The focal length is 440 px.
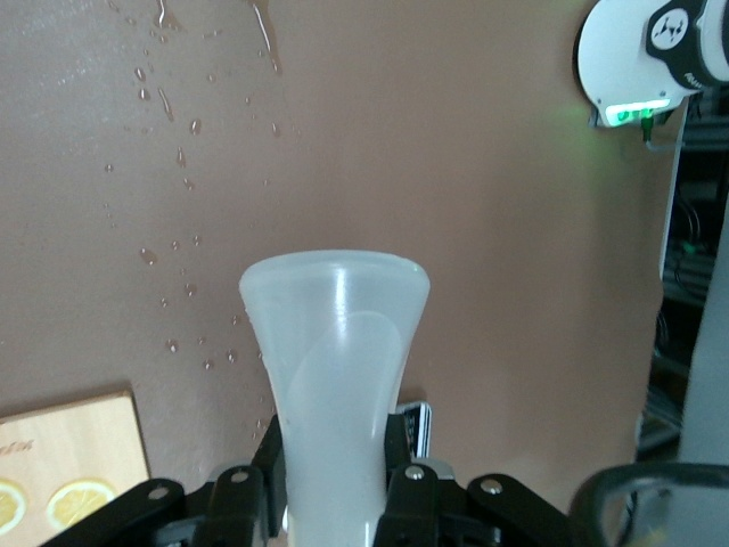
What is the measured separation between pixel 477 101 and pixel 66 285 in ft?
1.603

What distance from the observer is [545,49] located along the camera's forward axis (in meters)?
0.559

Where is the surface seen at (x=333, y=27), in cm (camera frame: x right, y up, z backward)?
(-3.5, 25.3, -44.9)

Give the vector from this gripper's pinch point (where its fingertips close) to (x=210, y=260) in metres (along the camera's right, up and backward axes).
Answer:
(-0.151, 0.075, -0.290)

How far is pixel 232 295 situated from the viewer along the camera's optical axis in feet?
1.548

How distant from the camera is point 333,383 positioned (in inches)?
5.34

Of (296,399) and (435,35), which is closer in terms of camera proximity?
(296,399)

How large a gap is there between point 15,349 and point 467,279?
50.2 centimetres

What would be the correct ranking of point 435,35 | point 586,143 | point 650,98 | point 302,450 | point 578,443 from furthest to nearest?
point 578,443
point 586,143
point 650,98
point 435,35
point 302,450

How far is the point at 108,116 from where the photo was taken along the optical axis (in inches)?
15.31

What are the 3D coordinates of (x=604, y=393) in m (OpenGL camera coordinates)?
(0.423, -0.211, -0.781)

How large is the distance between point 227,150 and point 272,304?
339mm

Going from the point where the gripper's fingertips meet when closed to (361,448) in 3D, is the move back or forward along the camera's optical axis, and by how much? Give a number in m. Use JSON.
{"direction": "back", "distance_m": 0.029}

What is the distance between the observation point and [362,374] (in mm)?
139

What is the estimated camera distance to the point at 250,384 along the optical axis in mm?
504

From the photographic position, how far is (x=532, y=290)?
65.0cm

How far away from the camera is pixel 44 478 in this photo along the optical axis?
42.1 centimetres

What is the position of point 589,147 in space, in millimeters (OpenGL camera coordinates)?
(320, 184, -629)

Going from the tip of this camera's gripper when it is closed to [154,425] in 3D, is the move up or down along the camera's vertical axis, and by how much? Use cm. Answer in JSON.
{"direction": "down", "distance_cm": 10.2}

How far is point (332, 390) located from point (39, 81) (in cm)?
40.0

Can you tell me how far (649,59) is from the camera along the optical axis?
1.624ft

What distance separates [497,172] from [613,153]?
0.217 m

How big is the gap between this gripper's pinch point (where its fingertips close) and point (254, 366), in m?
0.359

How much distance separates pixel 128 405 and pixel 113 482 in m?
0.086

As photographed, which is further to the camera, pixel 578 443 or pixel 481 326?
pixel 578 443

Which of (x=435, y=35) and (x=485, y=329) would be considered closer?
(x=435, y=35)

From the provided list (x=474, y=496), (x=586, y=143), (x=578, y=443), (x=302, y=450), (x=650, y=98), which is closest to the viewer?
(x=474, y=496)
